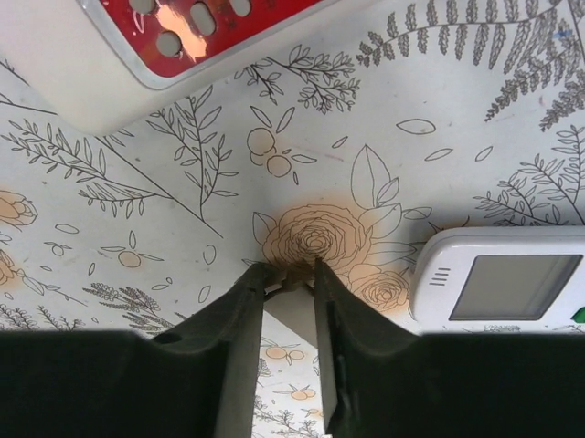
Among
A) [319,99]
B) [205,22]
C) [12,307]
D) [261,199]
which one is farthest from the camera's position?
[12,307]

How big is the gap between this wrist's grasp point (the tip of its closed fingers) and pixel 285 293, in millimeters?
11

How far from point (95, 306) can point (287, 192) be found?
4.30 inches

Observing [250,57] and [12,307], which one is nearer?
[250,57]

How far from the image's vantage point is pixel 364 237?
14.0 cm

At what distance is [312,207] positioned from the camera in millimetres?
131

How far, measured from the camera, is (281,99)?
10.7cm

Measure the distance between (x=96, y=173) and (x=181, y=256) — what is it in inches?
1.76

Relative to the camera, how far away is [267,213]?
0.436ft

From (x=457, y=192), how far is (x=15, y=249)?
6.80 inches

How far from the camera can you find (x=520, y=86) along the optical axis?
0.105 m

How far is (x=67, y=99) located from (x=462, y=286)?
0.136 metres

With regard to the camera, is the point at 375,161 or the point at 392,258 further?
the point at 392,258

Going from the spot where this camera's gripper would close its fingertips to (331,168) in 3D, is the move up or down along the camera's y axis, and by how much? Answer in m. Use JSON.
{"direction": "up", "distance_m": 0.038}

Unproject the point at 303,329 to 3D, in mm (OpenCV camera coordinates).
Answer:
(5, 50, 169)

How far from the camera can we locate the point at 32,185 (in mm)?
125

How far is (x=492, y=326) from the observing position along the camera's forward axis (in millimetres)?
143

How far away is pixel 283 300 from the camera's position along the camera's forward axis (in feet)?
0.509

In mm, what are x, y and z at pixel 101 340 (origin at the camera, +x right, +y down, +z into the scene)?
(-18, 11, 33)

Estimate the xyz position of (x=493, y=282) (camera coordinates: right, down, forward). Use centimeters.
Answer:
(7.1, 2.1, 12.7)

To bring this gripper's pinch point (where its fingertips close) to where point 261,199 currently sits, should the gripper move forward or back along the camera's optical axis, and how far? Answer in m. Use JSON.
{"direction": "back", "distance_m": 0.020}

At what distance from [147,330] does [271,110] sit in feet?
0.421

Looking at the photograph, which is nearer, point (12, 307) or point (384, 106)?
point (384, 106)

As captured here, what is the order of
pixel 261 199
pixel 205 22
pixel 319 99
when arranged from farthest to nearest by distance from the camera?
pixel 261 199, pixel 319 99, pixel 205 22

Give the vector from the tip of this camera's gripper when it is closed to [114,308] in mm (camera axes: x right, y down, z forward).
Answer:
(-82, 21, 17)

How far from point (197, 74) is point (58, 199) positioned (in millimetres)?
80

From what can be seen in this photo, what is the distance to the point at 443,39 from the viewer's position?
0.319 ft
